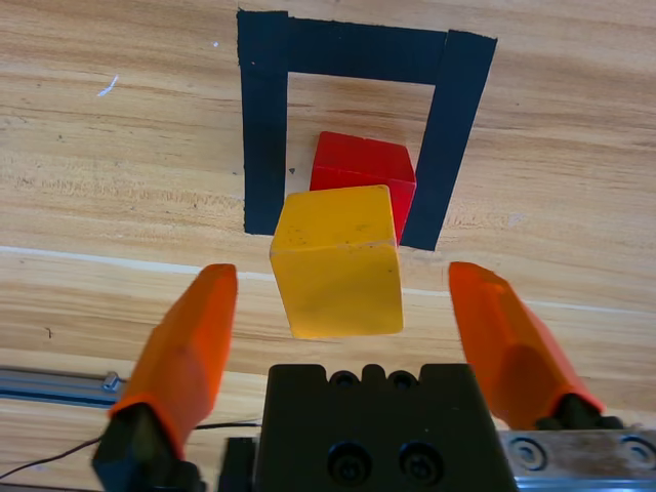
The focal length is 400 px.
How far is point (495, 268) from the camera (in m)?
0.220
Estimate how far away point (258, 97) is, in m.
0.175
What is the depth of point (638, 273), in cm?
21.7
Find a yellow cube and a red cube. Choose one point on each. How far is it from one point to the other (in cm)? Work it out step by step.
Yellow cube: pixel (333, 246), depth ≈ 12.1 cm
Red cube: pixel (350, 161), depth ≈ 15.7 cm
Gap across the image ≈ 3.5 cm
Depth gap = 15.7 - 12.1 = 3.6 cm
Straight-line distance = √(gap across the image² + depth gap²) = √(3.5² + 3.6²) = 5.0 cm
